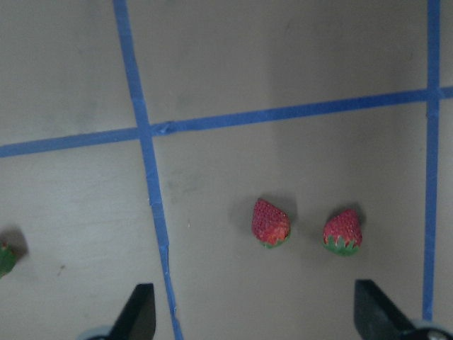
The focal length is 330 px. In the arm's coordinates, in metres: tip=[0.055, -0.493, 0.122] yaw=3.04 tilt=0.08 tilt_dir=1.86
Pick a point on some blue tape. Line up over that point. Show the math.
Blue tape: at (122, 15)
Going straight down, the gripper lands at: (238, 211)
Error right in the image ≈ -0.085 m
Error up in the image ≈ 0.158 m
Image right, in the arm's axes = (cos(yaw), sin(yaw)) = (cos(3.04), sin(3.04)) = (-0.995, 0.101)
Image up, in the arm's axes = (-sin(yaw), cos(yaw)) = (-0.101, -0.995)
Move = error right × image right + error up × image up = -0.085 × (-0.995, 0.101) + 0.158 × (-0.101, -0.995) = (0.069, -0.166) m
Goal = tip + move = (0.055, -0.493) + (0.069, -0.166) = (0.124, -0.659) m
Length of the move = √(0.069² + (-0.166)²) = 0.180 m
Lined up before moving (within 0.02 m)? 0.180 ≥ 0.02, so no
